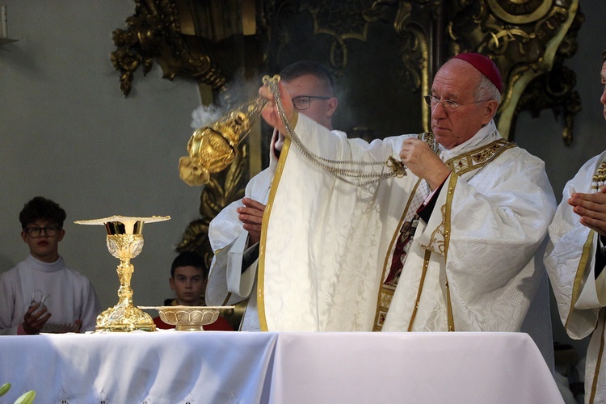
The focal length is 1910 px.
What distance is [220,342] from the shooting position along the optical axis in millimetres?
4914

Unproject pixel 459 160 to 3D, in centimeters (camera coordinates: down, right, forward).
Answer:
(-17, 64, 776)

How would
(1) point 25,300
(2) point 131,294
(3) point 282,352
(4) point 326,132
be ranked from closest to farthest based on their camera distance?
1. (3) point 282,352
2. (2) point 131,294
3. (4) point 326,132
4. (1) point 25,300

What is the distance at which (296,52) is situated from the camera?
40.2ft

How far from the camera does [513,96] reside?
12.2 meters

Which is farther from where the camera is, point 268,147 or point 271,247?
point 268,147

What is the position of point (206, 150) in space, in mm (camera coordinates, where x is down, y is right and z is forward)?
(-162, -306, 6047)

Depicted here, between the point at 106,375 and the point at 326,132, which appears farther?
the point at 326,132

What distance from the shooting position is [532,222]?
696 cm

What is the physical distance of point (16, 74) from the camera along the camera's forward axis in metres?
11.8

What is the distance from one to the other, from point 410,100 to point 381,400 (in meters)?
7.59

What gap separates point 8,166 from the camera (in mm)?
11836

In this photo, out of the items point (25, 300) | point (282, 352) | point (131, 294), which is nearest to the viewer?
point (282, 352)

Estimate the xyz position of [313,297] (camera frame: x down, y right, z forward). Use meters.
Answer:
(0.33, 0.03, 6.51)

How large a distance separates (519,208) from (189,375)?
2.40 metres

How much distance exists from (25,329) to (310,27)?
3.04 m

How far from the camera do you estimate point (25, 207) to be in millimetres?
11242

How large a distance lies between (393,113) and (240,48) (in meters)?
1.08

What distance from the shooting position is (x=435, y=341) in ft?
16.3

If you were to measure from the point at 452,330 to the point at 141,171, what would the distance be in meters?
5.78

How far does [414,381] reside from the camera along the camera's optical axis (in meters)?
4.93

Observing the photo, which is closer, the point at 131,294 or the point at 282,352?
the point at 282,352

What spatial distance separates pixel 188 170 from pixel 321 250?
3.75ft
